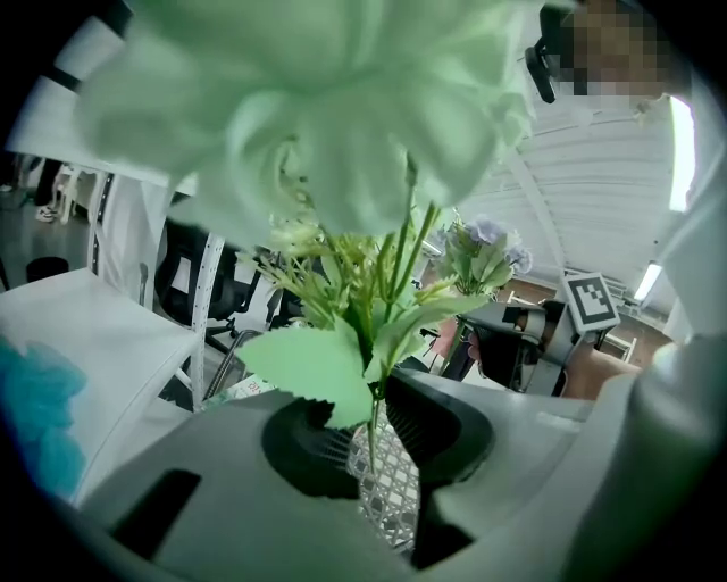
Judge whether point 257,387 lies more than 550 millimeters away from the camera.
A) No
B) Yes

A

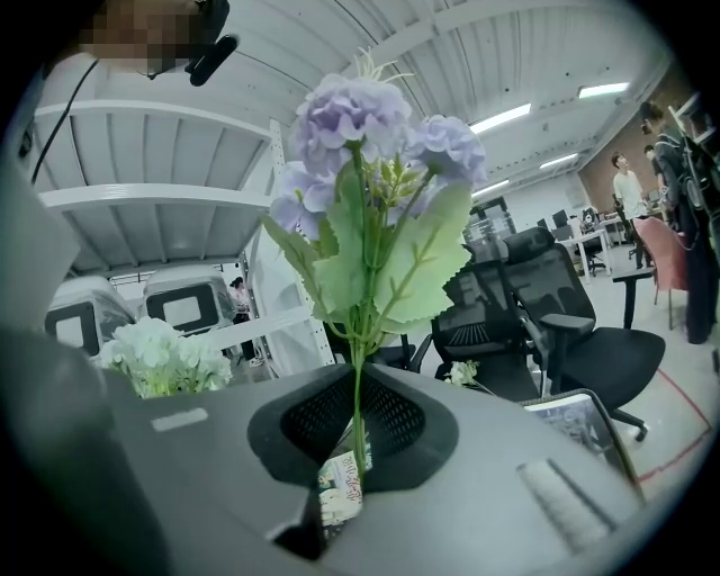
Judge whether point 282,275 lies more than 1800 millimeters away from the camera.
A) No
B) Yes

A

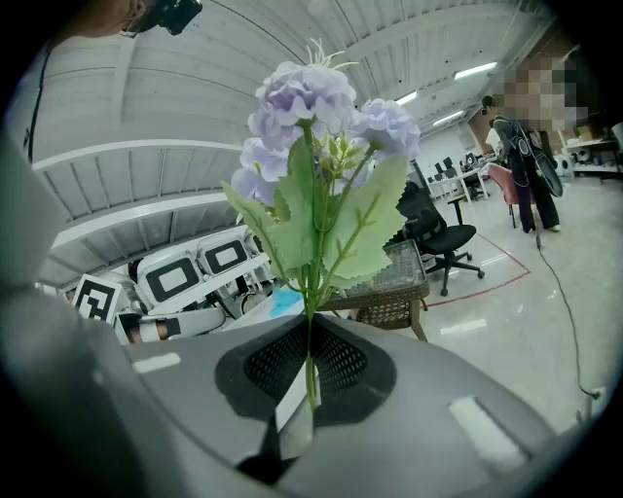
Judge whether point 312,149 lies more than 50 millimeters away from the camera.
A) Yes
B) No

A

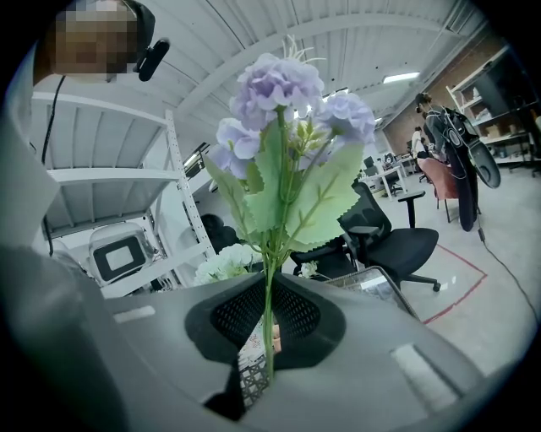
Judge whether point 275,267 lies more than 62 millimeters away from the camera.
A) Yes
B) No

A

